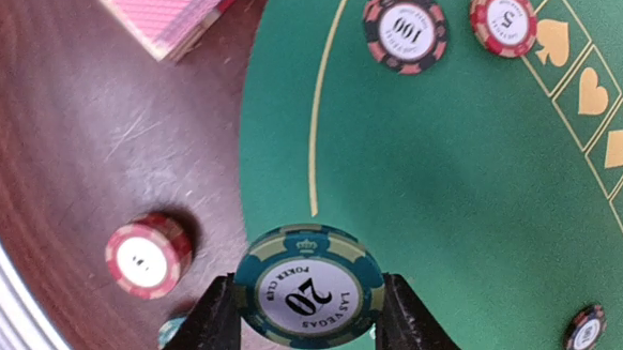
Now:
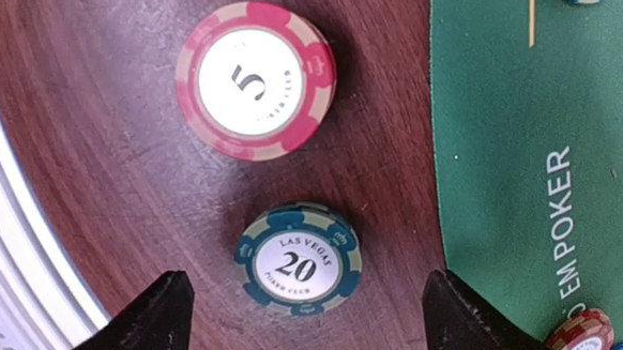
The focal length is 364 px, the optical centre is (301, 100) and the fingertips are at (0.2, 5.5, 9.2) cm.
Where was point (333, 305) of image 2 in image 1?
out of view
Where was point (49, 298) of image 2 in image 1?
out of view
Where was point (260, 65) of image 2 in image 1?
[144, 255]
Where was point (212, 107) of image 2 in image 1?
[126, 273]
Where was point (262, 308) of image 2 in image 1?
out of view
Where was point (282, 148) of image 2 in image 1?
[162, 292]
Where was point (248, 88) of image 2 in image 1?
[141, 265]
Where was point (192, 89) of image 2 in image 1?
[115, 265]
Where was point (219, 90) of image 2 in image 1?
[129, 265]
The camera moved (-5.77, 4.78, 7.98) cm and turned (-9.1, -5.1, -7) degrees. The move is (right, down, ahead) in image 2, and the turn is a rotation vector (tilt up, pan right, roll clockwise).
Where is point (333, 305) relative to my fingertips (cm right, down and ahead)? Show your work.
Match in image 1: out of view, so can't triangulate
Estimated depth: about 10.4 cm
Right of the camera: about 1.0 cm
Down from the camera: about 6.6 cm
Offset = (right, down, depth) - fingertips = (1.0, 6.6, 10.4) - (0.2, 5.5, 9.2) = (0.8, 1.1, 1.2) cm
Between the fingers? maybe
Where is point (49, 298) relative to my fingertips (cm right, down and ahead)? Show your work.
Match in image 1: out of view, so can't triangulate
Estimated depth: about 12.9 cm
Right of the camera: about -12.3 cm
Down from the camera: about 9.6 cm
Offset = (right, down, depth) - fingertips = (-12.3, 9.6, 12.9) - (0.2, 5.5, 9.2) = (-12.5, 4.1, 3.7) cm
Between the fingers? no
